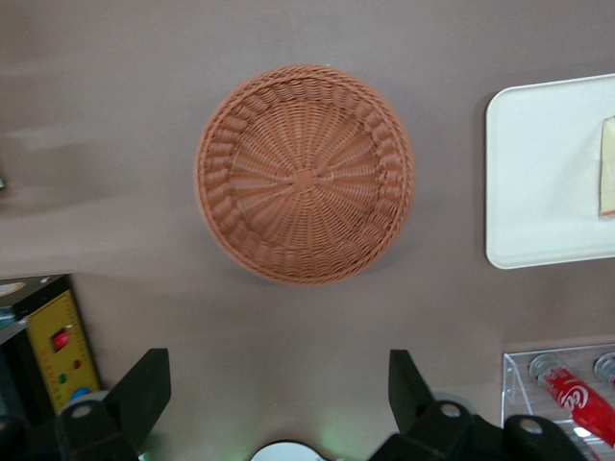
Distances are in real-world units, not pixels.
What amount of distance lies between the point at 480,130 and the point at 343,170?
0.667ft

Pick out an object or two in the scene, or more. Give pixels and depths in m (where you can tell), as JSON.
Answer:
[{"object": "sandwich", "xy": [606, 166]}, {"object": "basket", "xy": [305, 173], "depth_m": 0.536}, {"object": "tray", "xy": [537, 173], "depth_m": 0.541}]

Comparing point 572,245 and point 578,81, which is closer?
point 578,81

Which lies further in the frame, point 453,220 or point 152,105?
point 453,220

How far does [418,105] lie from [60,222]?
567 mm

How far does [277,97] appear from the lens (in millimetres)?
494

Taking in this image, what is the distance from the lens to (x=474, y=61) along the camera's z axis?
50.3 centimetres

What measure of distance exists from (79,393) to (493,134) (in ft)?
2.434

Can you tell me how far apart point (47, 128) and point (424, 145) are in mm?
545

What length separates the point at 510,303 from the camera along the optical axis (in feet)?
1.968

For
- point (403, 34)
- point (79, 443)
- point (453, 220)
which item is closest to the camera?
point (79, 443)

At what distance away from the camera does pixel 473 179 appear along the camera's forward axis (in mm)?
546

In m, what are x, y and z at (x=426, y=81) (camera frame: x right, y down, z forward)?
(0.160, -0.213, 0.511)

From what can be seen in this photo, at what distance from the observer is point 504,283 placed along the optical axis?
0.591 m

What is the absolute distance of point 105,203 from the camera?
0.565m

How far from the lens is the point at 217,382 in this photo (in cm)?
65.0

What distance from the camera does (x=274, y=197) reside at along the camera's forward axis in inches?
21.50

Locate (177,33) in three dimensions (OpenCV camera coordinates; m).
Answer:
(-0.179, -0.273, 0.499)
